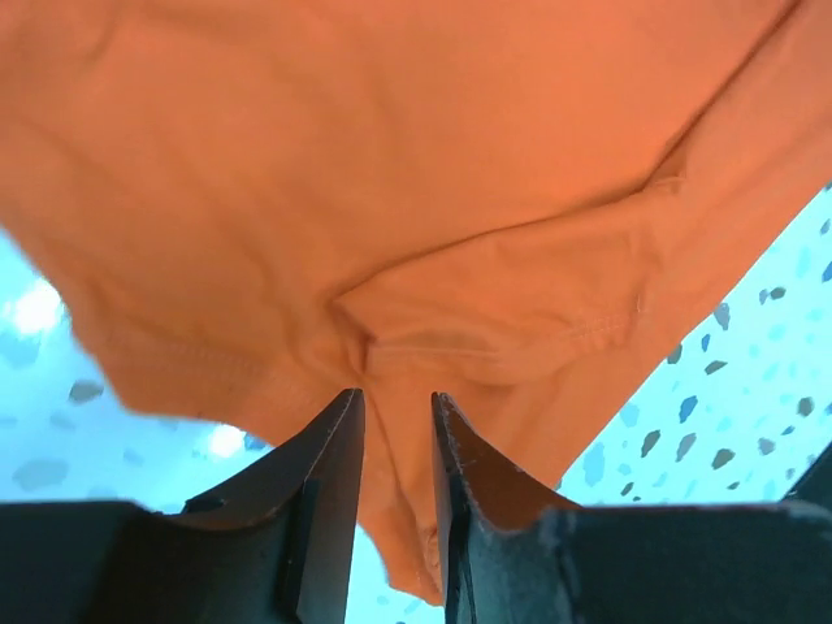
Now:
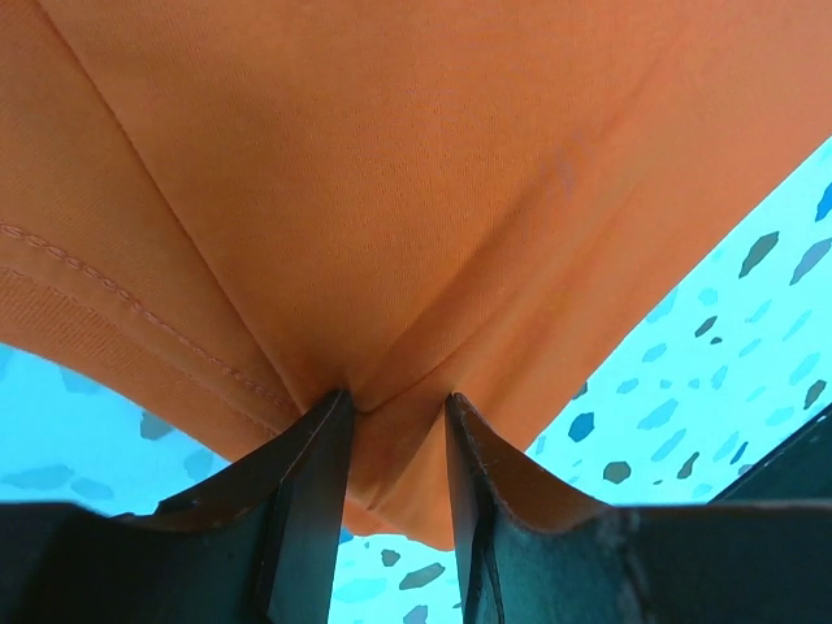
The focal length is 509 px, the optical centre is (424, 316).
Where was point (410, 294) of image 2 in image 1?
hidden
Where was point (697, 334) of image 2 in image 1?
[623, 494]
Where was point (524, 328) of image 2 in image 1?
hidden
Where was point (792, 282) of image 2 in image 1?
[677, 460]
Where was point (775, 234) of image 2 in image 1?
[657, 431]
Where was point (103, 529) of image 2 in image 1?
on the gripper
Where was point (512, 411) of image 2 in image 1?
hidden
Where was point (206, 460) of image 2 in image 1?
hidden
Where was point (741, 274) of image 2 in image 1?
[642, 455]
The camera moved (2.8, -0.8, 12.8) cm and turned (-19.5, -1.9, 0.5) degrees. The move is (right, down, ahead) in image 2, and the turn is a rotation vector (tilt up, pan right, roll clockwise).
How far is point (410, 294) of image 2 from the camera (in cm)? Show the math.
Same point in image 1: hidden, so can't triangulate
Depth by eye ≈ 13.7 cm
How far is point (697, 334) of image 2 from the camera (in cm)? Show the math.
Same point in image 1: (623, 494)
Lens distortion: small
Corrected for the turn = (623, 494) rotated by (19.5, 1.9, -0.5) degrees = (632, 313)
Parallax in x = 632 - 697 = -65 px
Pixels from centre = 632 - 424 = 208 px
Depth = (focal length · move right - pixels from centre · move ahead) / parallax = (509 · 2.8 - 208 · 12.8) / (-65) = (1425.2 - 2662.4) / (-65) = -1237.2 / (-65) = 19.0 cm
